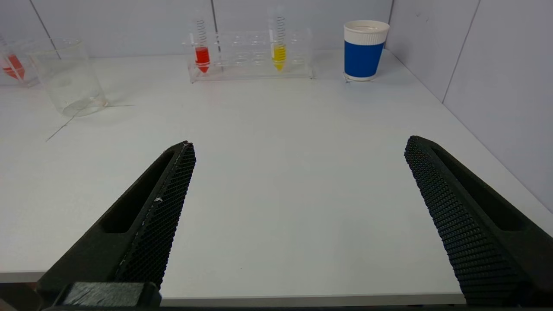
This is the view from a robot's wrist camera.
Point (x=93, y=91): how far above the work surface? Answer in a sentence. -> It's 2.8 centimetres up.
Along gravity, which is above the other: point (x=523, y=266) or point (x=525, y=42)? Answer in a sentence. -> It's point (x=523, y=266).
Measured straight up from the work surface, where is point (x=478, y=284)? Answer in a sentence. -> Its height is 13.8 centimetres.
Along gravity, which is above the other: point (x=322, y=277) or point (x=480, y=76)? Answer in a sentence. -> It's point (x=480, y=76).
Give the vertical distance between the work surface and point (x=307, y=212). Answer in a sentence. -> It's 0.0 centimetres up.
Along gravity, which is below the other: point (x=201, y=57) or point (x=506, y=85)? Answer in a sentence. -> It's point (x=201, y=57).
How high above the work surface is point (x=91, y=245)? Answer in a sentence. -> Its height is 15.4 centimetres.
